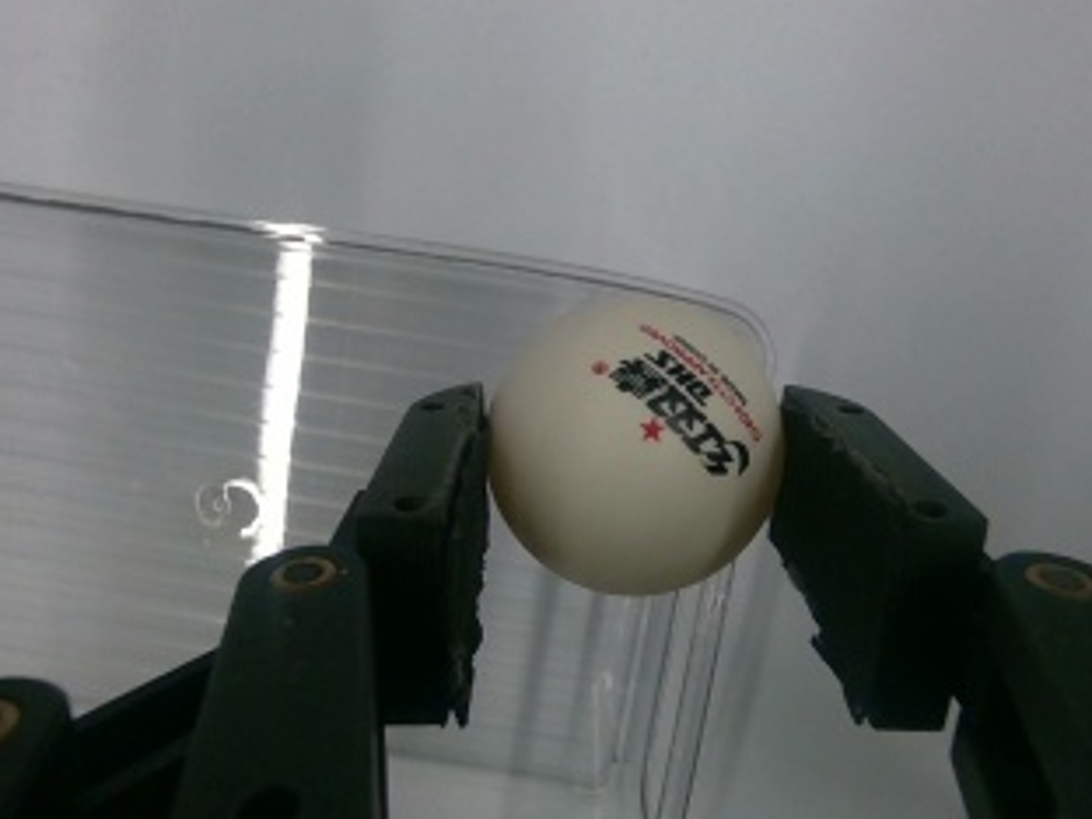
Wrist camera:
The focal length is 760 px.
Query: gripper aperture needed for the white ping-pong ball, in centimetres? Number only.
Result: 3.4
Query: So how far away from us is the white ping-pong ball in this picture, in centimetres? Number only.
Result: 8.0
